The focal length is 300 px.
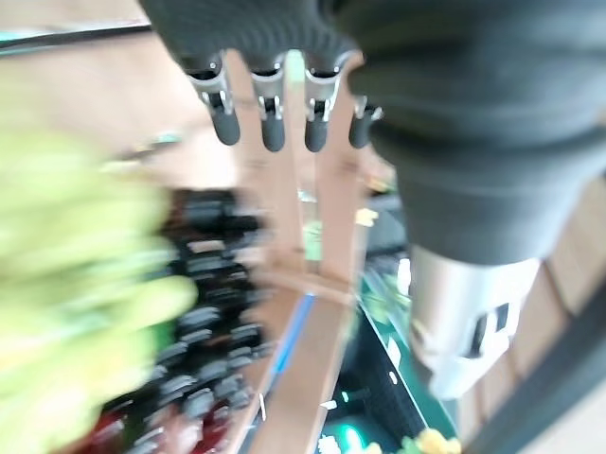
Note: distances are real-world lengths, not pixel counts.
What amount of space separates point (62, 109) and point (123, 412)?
16.4cm

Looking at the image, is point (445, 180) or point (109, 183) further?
point (109, 183)

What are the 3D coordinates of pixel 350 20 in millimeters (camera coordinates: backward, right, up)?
(-52, 7, 39)

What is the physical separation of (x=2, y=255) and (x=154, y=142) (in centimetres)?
15.4

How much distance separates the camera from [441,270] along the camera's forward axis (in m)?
0.082

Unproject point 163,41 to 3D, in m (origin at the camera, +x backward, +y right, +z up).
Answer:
(-0.077, -0.038, 0.052)

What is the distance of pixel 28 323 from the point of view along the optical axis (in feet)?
0.269

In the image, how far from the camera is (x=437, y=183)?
6.2 centimetres

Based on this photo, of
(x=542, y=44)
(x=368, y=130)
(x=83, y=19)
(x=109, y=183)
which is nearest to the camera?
(x=542, y=44)

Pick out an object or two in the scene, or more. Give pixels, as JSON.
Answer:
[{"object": "green grapes", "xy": [67, 283]}]

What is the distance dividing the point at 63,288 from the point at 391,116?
107mm

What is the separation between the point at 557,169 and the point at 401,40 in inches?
1.42

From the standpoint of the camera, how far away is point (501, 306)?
0.085m

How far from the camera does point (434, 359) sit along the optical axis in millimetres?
106

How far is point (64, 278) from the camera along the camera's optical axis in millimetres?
94

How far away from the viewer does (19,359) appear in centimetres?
8.1

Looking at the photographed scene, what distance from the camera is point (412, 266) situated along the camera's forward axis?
0.301 feet

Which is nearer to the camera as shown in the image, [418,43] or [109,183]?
[418,43]
